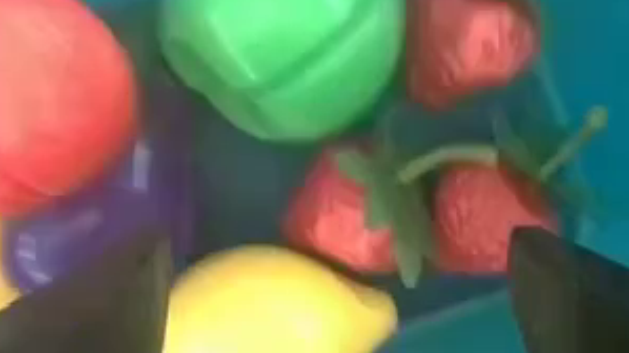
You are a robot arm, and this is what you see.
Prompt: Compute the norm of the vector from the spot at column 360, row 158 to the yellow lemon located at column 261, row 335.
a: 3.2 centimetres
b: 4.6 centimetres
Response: b

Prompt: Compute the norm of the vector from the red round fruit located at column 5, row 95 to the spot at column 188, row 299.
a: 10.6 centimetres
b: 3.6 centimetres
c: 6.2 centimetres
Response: c

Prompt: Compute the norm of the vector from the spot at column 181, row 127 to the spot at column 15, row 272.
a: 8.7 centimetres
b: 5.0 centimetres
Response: b

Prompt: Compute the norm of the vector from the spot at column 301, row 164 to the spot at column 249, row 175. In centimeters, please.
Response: 1.4 centimetres

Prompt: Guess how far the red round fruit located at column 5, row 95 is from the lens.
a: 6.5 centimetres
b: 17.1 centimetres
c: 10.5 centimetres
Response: c

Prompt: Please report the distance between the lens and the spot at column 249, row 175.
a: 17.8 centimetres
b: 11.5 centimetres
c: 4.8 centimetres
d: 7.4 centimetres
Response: a

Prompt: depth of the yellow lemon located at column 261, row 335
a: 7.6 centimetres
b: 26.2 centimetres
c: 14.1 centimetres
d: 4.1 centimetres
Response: c

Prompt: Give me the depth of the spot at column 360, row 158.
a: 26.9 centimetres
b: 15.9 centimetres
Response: b

